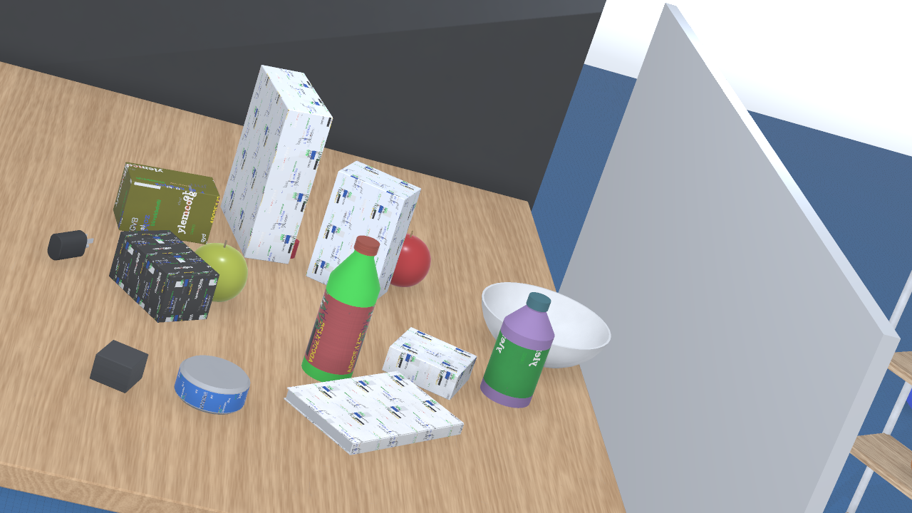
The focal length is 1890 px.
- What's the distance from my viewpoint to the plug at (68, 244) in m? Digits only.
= 2.43
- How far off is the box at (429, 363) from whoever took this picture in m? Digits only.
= 2.42
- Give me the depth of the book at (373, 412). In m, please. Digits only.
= 2.29
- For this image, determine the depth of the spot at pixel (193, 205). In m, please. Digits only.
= 2.59
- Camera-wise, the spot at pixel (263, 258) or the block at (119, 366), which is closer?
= block at (119, 366)
